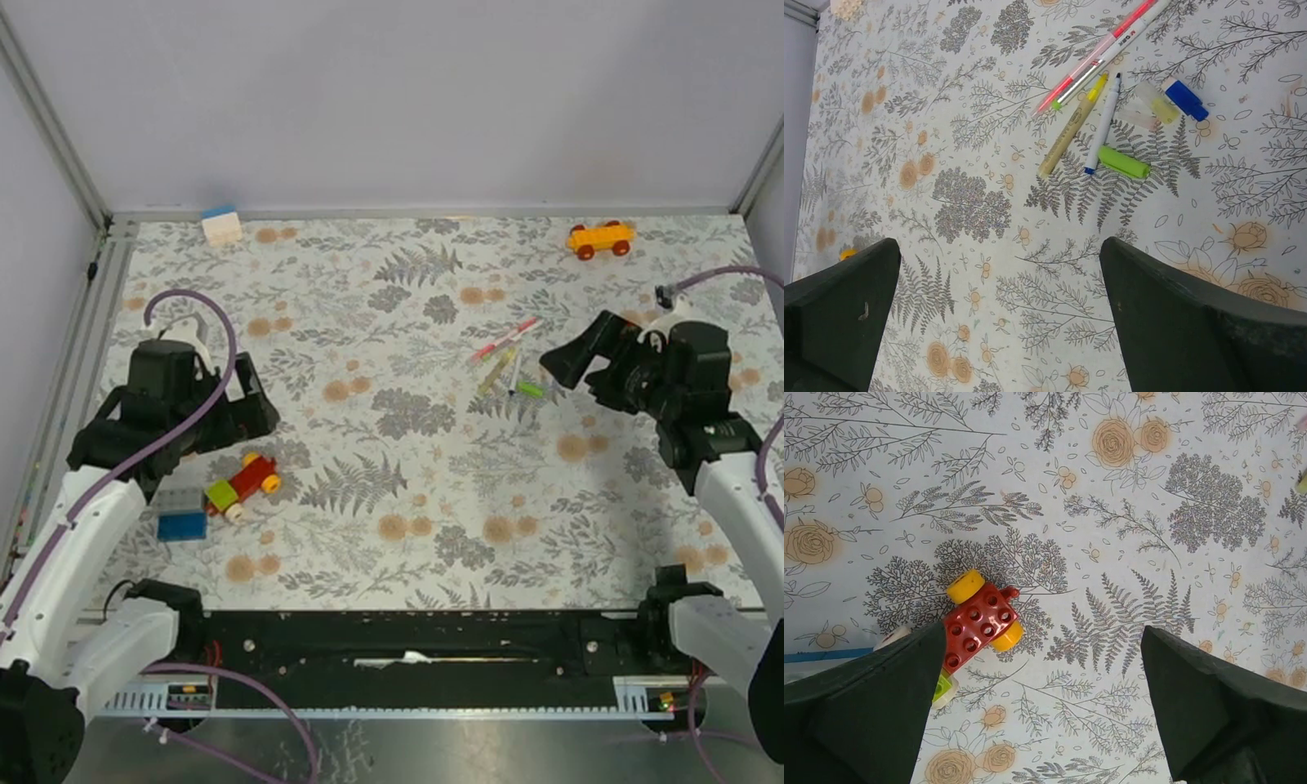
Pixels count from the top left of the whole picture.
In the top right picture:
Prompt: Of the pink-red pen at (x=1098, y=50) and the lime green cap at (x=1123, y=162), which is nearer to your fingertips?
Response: The lime green cap.

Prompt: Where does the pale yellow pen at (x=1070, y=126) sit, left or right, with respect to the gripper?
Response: Right.

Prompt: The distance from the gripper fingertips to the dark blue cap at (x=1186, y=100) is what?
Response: 19.1 centimetres.

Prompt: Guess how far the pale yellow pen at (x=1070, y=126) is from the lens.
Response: 31.4 centimetres.

